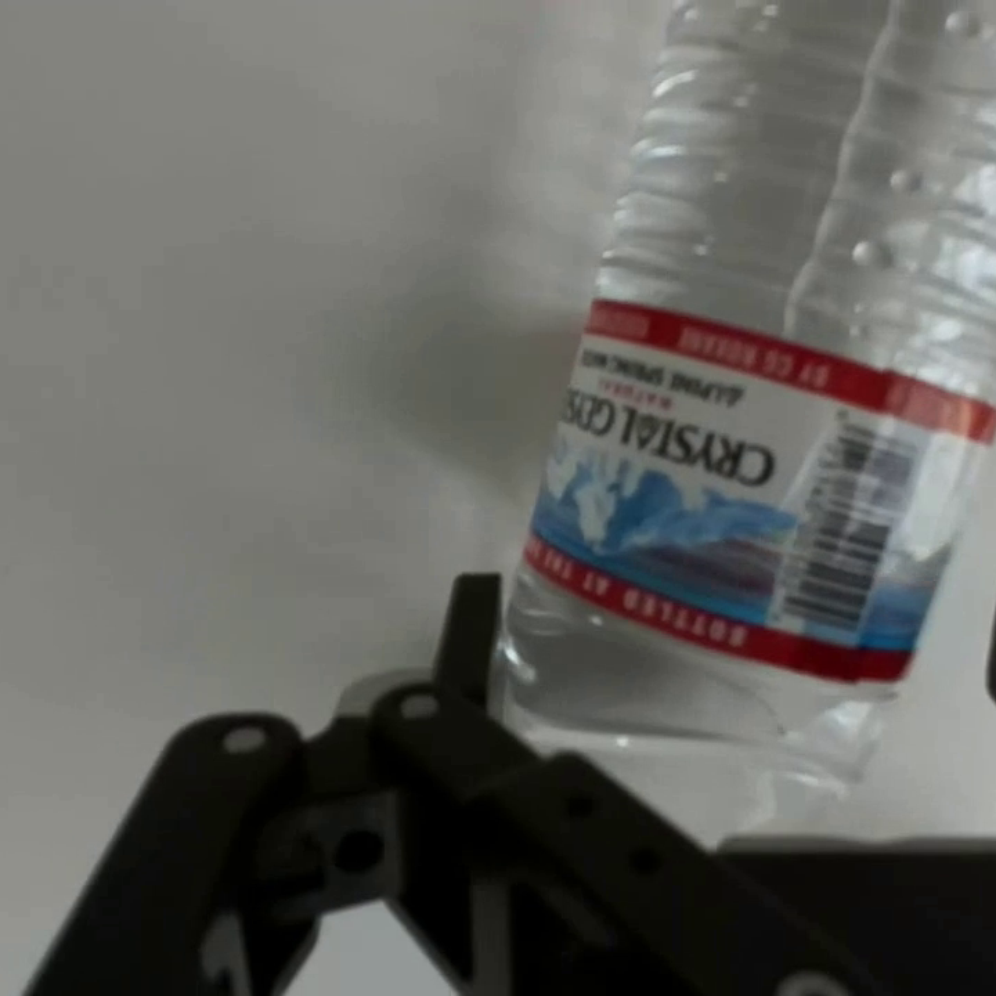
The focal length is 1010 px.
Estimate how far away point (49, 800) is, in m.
0.185
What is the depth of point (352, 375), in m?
0.180
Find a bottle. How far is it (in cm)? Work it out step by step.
Position in the image: (797, 388)
Opposite edges: (587, 321), (991, 443)
Size in the image = √((991 − 587)² + (443 − 321)²) = 422 px
Actual size ≈ 5.7 cm
Depth = focal length × actual size ÷ size in the image = 1010 × 5.7 ÷ 422 = 13.6 cm
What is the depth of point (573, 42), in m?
0.175
